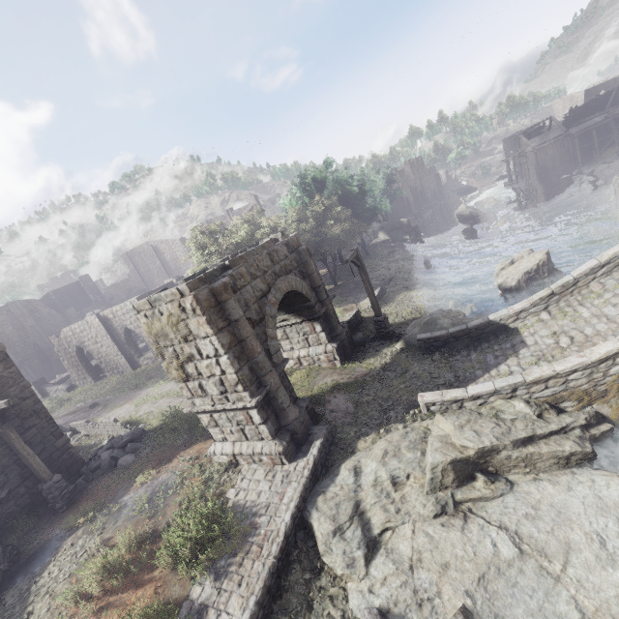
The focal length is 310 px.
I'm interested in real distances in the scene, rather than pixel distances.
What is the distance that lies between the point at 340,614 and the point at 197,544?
3895 mm

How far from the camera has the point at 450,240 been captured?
39969 millimetres

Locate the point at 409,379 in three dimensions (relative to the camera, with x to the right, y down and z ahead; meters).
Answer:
(3.70, 2.59, 11.45)

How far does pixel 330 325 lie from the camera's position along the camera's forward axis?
1436 centimetres

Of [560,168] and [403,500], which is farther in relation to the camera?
[560,168]

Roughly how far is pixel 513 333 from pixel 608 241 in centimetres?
1830

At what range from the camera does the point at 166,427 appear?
1373cm

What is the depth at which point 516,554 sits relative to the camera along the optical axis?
6.13 m

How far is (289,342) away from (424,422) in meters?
7.29

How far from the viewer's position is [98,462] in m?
13.3

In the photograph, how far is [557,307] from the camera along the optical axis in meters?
10.5

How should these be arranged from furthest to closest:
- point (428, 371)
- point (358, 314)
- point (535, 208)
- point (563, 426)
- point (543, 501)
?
point (535, 208) → point (358, 314) → point (428, 371) → point (563, 426) → point (543, 501)

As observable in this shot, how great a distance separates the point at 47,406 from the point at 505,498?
3468 centimetres

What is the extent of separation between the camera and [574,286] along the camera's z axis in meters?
10.2

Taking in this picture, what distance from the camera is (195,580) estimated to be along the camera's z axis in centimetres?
710

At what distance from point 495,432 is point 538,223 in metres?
35.1

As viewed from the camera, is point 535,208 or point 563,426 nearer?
point 563,426

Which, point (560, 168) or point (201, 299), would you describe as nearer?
point (201, 299)

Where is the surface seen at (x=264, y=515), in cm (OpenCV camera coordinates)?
(-117, 533, 802)

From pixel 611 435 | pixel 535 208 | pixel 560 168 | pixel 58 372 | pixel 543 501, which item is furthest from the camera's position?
pixel 560 168

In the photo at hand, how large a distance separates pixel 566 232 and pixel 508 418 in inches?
1078

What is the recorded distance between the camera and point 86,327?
27391 mm

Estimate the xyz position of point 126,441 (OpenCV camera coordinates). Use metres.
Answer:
(-8.45, 6.09, 14.27)
